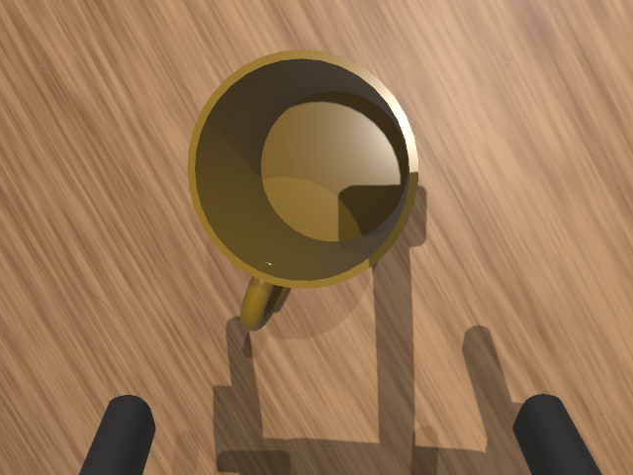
Q: How far off are the gripper fingertips from the mug? Reply in plain English.
A: It measures 14.1 cm.
Q: How deep is the surface at [103, 218] relative to the fingertips, in the gripper's pointing direction? Reply in plain English.
A: Something like 15.7 cm.
Q: How far sideways must you move the gripper to be aligned with the surface at [103, 218]? Reply in plain English.
A: Approximately 13.2 cm to the left.
Q: Align with the surface at [158, 438]: left or right? Reply in plain English.
A: Left, I think.
